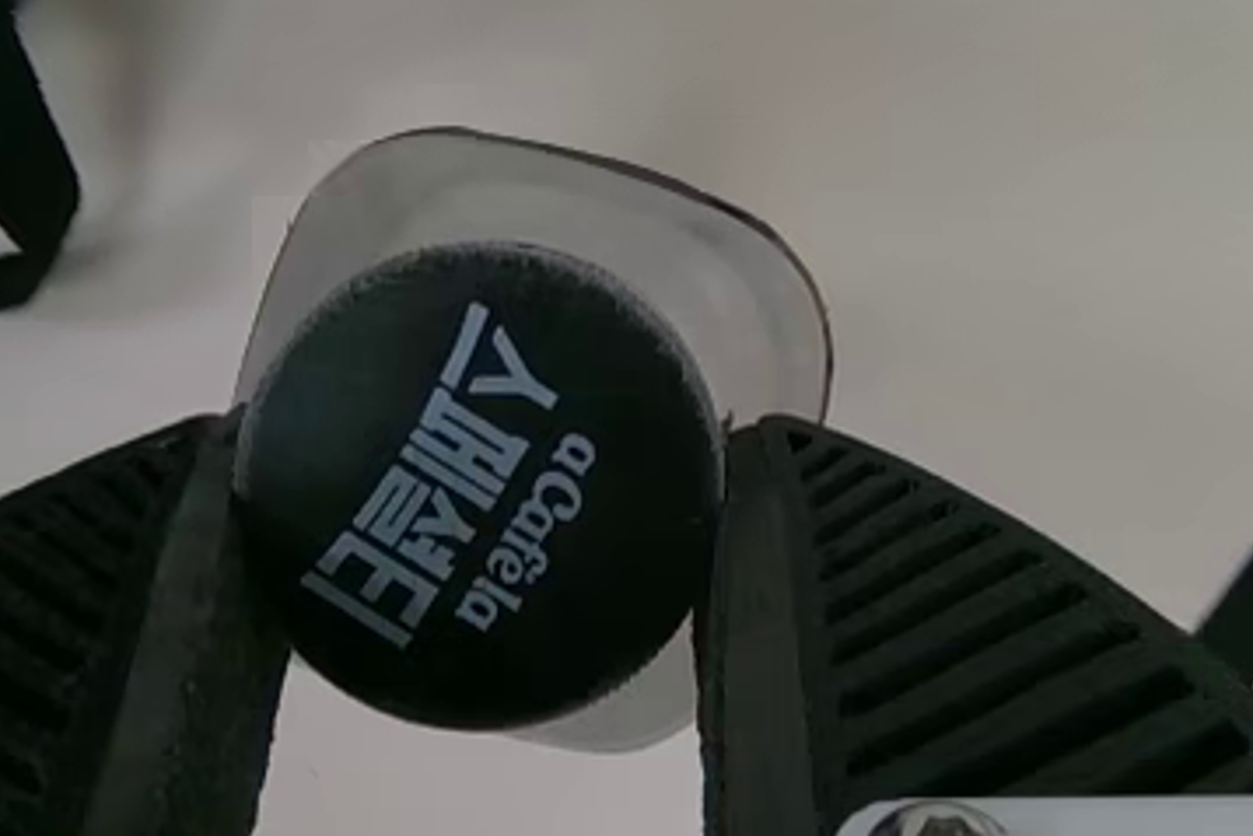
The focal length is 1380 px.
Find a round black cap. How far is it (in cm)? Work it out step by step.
Pixel: (484, 435)
Edges: (239, 486), (719, 486)
Size in the image = 719 - 239 = 480 px
True size ≈ 3.7 cm
Depth = focal length × true size / size in the image = 1380 × 3.7 / 480 = 10.6 cm
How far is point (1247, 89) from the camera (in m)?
0.341
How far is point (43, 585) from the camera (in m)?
0.095
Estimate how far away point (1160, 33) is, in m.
0.344
